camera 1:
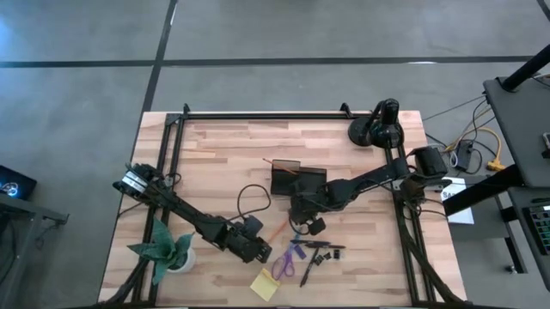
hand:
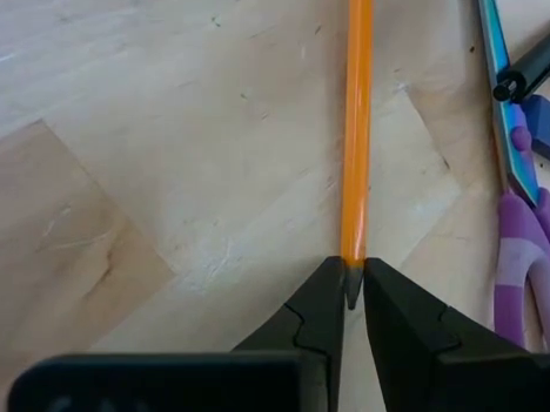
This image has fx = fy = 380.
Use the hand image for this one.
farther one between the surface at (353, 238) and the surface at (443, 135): The surface at (443, 135)
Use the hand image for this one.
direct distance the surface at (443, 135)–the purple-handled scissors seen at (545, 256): 61 millimetres
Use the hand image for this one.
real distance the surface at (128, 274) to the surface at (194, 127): 39 millimetres
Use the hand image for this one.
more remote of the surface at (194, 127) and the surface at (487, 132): The surface at (487, 132)
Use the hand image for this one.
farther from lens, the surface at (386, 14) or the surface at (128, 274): The surface at (386, 14)
